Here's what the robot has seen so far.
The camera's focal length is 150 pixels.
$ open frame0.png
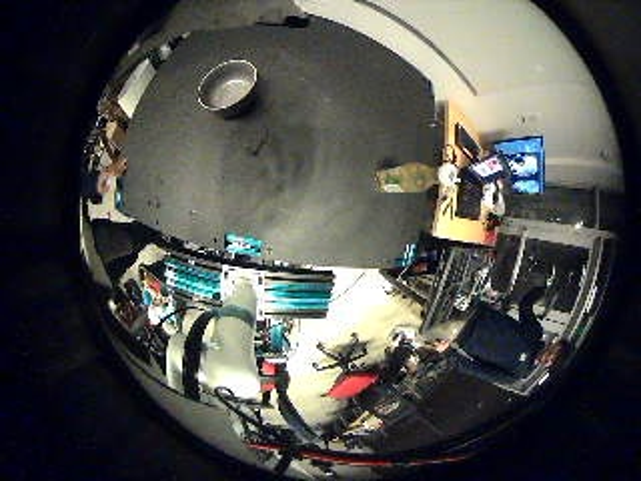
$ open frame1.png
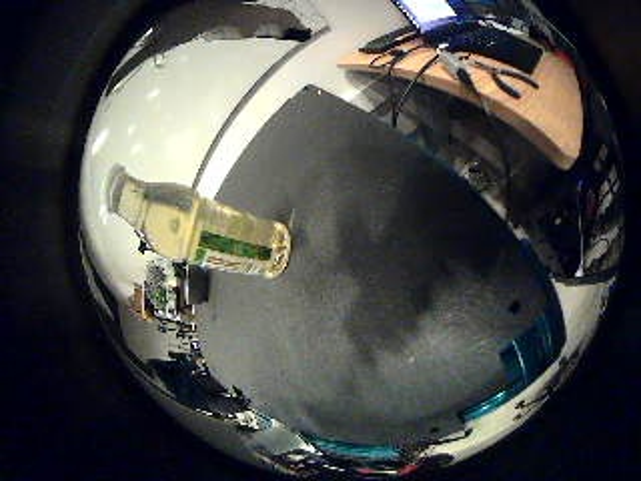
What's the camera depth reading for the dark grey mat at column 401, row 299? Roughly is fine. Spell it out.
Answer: Four inches.
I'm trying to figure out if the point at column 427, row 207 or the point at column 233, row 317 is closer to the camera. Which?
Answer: The point at column 427, row 207.
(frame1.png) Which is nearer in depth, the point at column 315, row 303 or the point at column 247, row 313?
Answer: The point at column 315, row 303.
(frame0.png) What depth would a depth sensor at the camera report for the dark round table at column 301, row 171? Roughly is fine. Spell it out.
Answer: Fourteen inches.
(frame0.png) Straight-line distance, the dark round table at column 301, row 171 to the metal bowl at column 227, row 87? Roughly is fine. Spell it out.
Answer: Thirteen inches.
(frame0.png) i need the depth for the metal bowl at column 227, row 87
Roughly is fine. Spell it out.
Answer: Eleven inches.
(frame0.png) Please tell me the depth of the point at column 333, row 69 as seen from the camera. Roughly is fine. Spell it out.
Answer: Sixteen inches.
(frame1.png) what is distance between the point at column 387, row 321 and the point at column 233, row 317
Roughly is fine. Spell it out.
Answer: Eleven inches.
